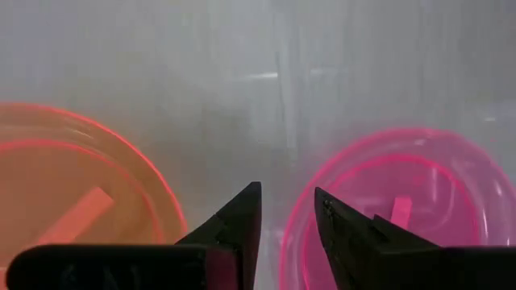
On a centred gripper, which side is a bumper pad against the pink plate located at (419,185) least needed, right or left? Answer: left
A hand reaching in from which edge of the photo is less likely to knock the pink plate located at (419,185), right or left? Answer: left
A hand reaching in from which edge of the photo is more likely to knock the orange plate located at (65,193), right or left? Answer: left
